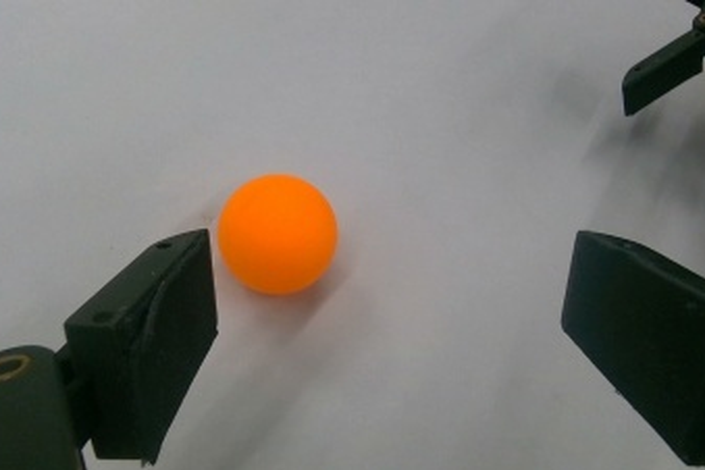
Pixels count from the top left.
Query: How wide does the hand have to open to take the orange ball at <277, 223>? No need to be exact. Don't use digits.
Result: four centimetres
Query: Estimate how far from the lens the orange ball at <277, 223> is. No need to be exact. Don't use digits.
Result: fourteen centimetres
